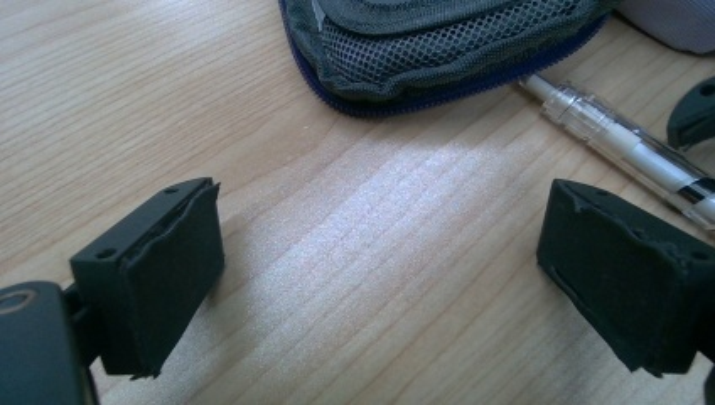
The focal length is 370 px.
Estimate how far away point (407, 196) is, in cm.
10.6
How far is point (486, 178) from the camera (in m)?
0.109
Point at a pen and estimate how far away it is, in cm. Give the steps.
Position in the image: (616, 144)
Endpoints: (612, 163), (638, 127)
Size in the image = sqrt((638 - 612)^2 + (163 - 127)^2) = 44 px
True size ≈ 1.3 cm
Depth = focal length * true size / size in the image = 370 * 1.3 / 44 = 10.9 cm
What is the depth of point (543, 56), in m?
0.107
